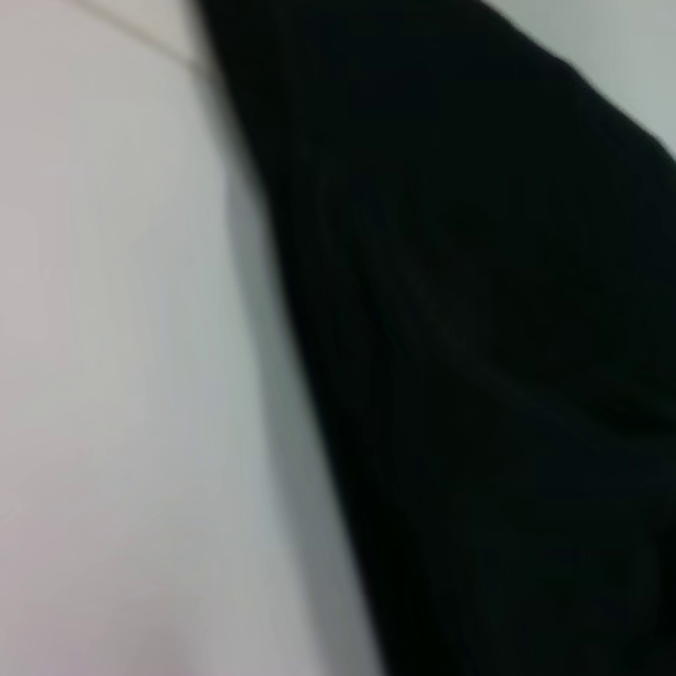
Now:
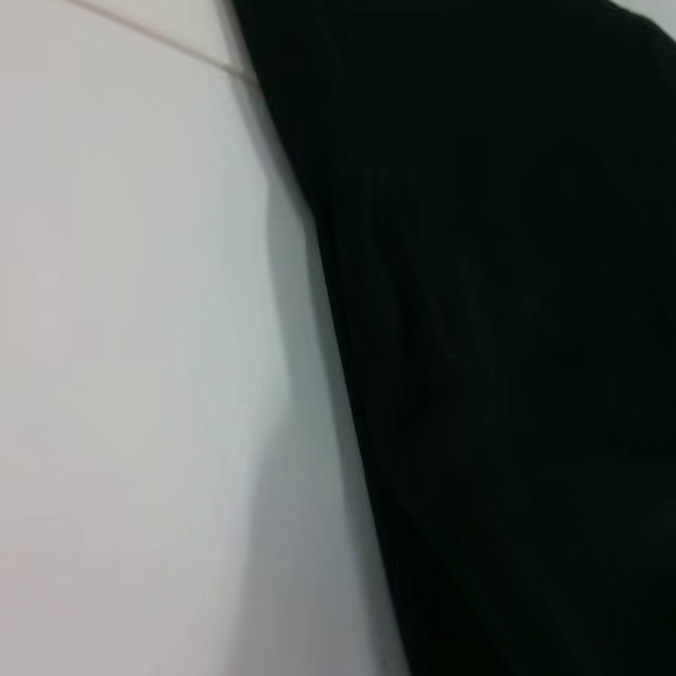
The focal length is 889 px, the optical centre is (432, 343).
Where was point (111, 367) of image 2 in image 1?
[79, 327]
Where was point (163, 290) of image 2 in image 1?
[128, 261]
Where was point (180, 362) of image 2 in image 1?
[142, 328]
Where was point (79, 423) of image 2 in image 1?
[48, 375]
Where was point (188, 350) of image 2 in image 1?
[149, 318]
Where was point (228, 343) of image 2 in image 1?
[187, 316]
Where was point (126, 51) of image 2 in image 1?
[101, 39]
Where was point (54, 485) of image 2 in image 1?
[24, 428]
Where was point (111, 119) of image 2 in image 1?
[85, 99]
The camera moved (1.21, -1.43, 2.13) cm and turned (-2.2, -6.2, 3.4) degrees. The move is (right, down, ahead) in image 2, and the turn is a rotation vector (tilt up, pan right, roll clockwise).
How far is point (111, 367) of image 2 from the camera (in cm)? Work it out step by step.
In image 1: (79, 327)
Lens distortion: small
Corrected for the turn = (79, 327) rotated by (2.2, 6.2, -3.4) degrees = (185, 311)
Shift in x = 185 - 111 = 74 px
Pixels from centre = 185 - 432 = -247 px
Depth = (focal length * move right - pixels from centre * move ahead) / shift = (889 * 1.21 - (-247) * 2.13) / 74 = (1075.69 - (-526.11)) / 74 = 1601.8 / 74 = 21.6 cm
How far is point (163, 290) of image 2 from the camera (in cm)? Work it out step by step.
In image 1: (128, 261)
Lens distortion: small
Corrected for the turn = (128, 261) rotated by (2.2, 6.2, -3.4) degrees = (226, 244)
Shift in x = 226 - 163 = 63 px
Pixels from centre = 226 - 432 = -206 px
Depth = (focal length * move right - pixels from centre * move ahead) / shift = (889 * 1.21 - (-206) * 2.13) / 63 = (1075.69 - (-438.78)) / 63 = 1514.47 / 63 = 24.0 cm
